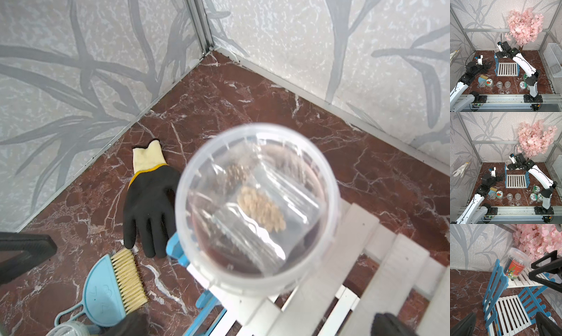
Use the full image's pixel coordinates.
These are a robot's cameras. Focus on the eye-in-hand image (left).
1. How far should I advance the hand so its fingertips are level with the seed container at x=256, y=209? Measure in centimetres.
Approximately 2 centimetres.
